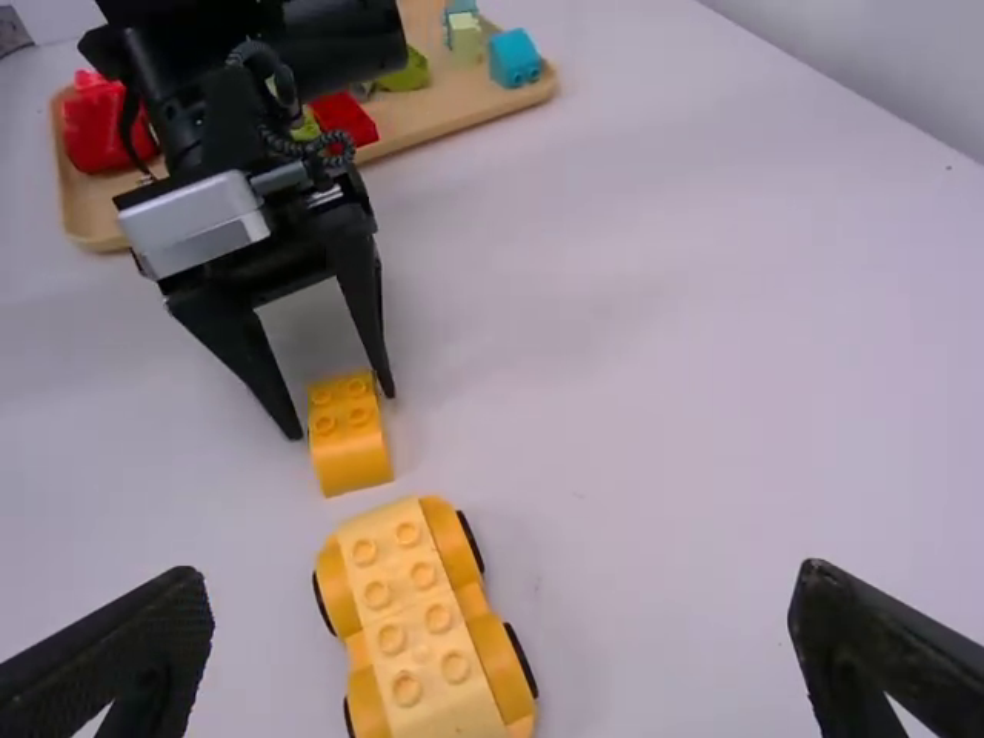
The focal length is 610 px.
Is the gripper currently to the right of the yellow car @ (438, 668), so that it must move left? yes
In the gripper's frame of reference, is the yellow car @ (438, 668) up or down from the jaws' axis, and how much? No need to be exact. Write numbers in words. down nine centimetres
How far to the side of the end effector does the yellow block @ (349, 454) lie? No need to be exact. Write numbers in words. left six centimetres
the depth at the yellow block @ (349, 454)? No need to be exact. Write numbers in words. twenty-six centimetres
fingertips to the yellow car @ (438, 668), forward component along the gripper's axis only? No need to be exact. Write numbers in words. six centimetres
